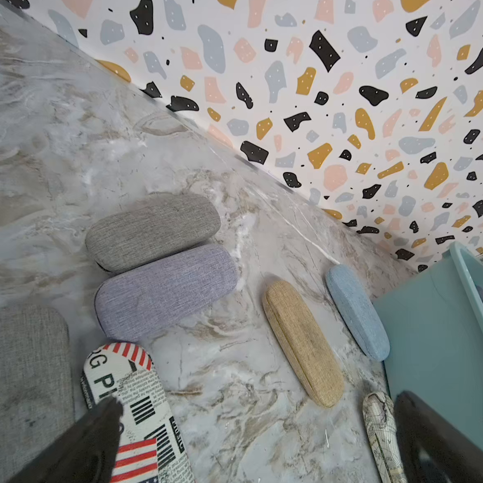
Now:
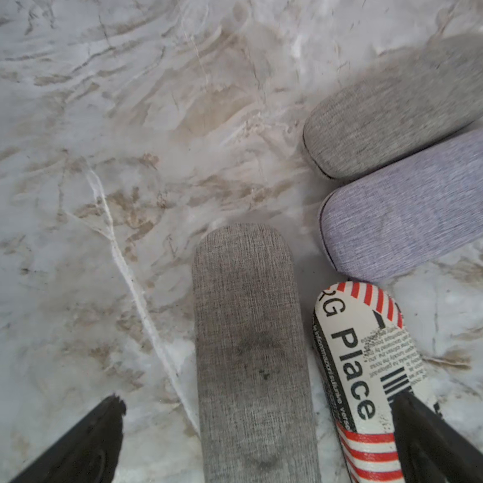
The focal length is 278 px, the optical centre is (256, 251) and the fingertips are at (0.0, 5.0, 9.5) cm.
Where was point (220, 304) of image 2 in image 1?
out of view
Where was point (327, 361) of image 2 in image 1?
[89, 400]
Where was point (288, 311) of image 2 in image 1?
[58, 368]
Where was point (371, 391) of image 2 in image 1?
[122, 416]
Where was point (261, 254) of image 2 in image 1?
[37, 327]
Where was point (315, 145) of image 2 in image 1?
[93, 248]
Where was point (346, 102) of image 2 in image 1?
[117, 223]
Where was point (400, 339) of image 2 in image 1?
[148, 377]
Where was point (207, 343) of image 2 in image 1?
out of view
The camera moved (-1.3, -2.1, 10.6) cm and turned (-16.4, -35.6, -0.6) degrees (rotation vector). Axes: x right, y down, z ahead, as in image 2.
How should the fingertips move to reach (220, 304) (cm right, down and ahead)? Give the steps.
In image 1: out of view, so can't triangulate
Estimated depth ~ 15.2 cm
Right of the camera ~ -1.9 cm
Down from the camera ~ 2.7 cm
From the fingertips = (right, down, depth) - fingertips = (-1.9, 2.7, 15.2) - (0.0, 5.0, 9.5) = (-1.9, -2.3, 5.7) cm
Would closing now pinch that exact spot? no
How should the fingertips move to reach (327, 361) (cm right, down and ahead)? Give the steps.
In image 1: (89, 400)
Lens distortion: small, but non-square pixels can throw off triangulation
Estimated depth ~ 15.0 cm
Right of the camera ~ 3.9 cm
Down from the camera ~ 5.6 cm
From the fingertips = (right, down, depth) - fingertips = (3.9, 5.6, 15.0) - (0.0, 5.0, 9.5) = (3.9, 0.6, 5.5) cm
Would closing now pinch that exact spot? no
